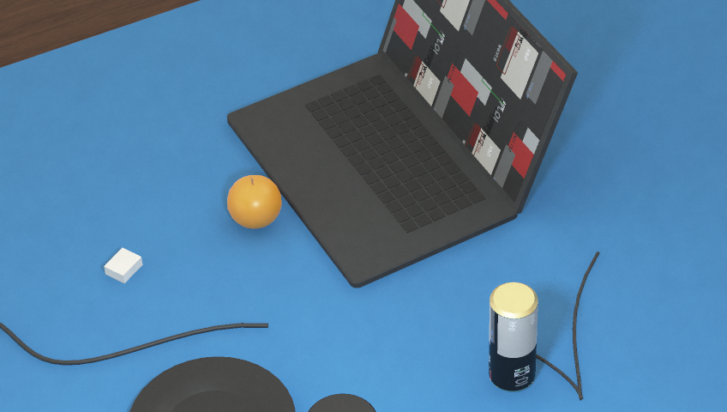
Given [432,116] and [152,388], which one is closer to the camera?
[152,388]

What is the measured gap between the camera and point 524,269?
8.322 feet

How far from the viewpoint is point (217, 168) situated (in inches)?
105.25

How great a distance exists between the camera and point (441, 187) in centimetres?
262.0

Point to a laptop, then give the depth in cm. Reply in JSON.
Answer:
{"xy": [415, 135], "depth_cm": 268.5}

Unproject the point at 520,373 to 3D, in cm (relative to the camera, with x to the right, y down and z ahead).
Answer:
(17.6, 18.8, 238.3)

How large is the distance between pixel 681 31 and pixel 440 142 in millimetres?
388

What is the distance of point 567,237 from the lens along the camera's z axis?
257.1 centimetres

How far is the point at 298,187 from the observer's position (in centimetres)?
262.8

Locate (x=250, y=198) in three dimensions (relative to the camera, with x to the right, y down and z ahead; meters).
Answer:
(-0.136, -0.009, 2.556)

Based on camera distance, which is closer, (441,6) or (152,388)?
(152,388)

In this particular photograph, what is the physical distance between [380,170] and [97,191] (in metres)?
0.35

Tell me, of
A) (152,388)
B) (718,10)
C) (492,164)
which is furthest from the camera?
(718,10)

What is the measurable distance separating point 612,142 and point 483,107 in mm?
183

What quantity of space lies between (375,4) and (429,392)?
0.68 metres

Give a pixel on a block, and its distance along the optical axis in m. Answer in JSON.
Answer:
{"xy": [123, 265], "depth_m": 2.544}

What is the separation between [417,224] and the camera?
2.58 meters

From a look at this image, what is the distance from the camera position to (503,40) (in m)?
2.57

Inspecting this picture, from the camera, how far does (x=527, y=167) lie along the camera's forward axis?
2.56m
